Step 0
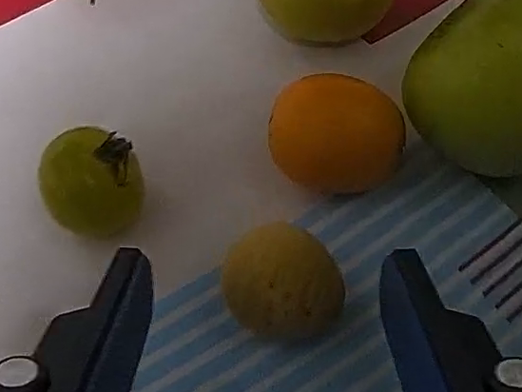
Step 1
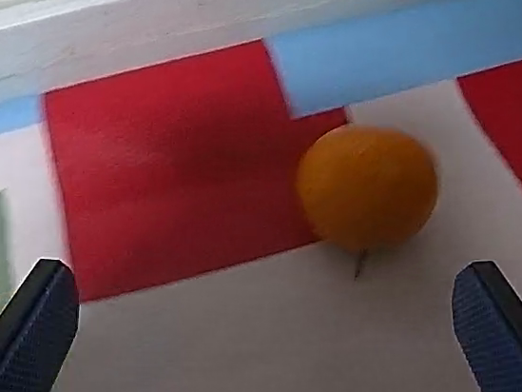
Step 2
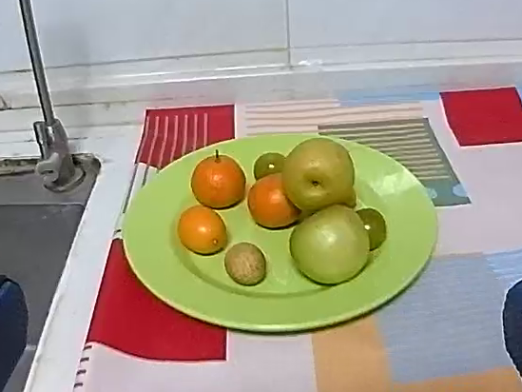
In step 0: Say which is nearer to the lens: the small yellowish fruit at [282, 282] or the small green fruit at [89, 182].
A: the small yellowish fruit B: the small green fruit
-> A: the small yellowish fruit
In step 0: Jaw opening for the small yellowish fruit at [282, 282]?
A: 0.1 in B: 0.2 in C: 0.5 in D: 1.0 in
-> D: 1.0 in
